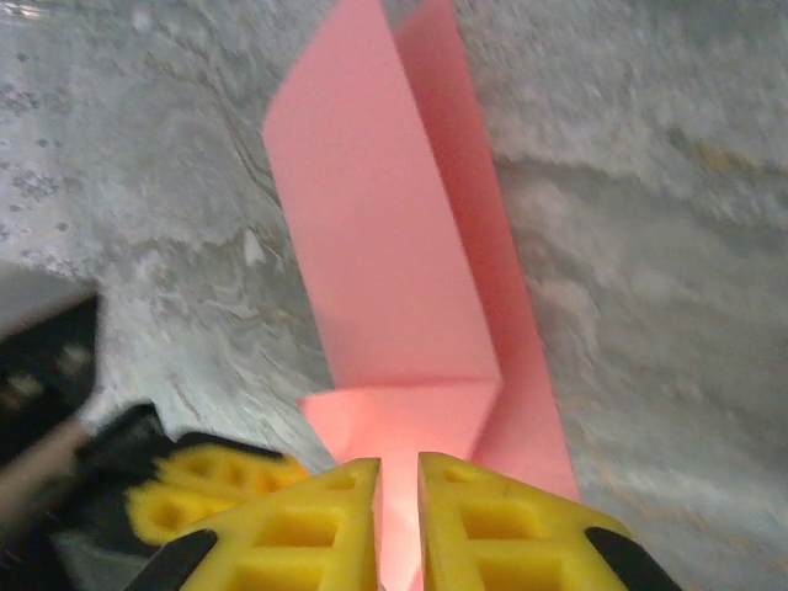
Horizontal and vertical move so the jaws point at the paper seen at 371,249 in cm? -> 0.9 centimeters to the left, 1.7 centimeters up
Ignoring left-right and up-down, how far ahead of the fingers along the gripper's pointing direction is the paper seen at 371,249 in cm? -> Around 8.5 centimeters
